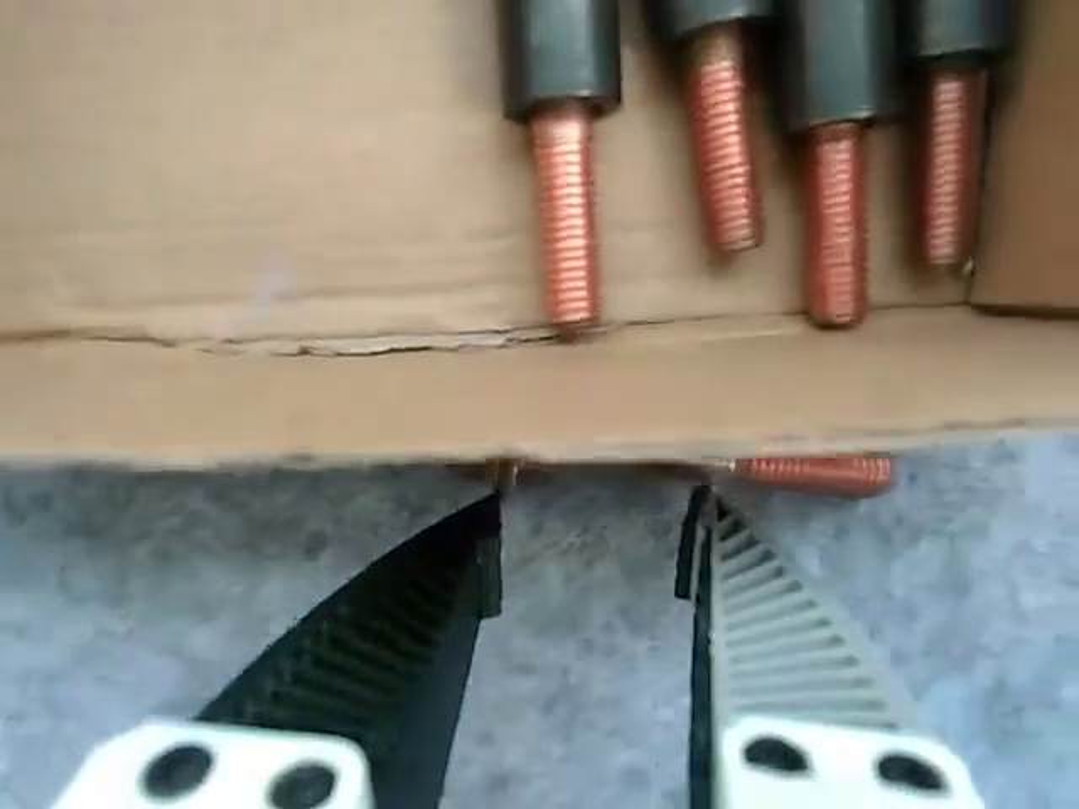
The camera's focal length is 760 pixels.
Can you estimate how long the copper bolt seen at (837, 219) is?
Options: 1 cm | 3 cm
3 cm
Give the depth of the copper bolt seen at (837, 219) relative to the camera.
Options: 11 cm | 6 cm
11 cm
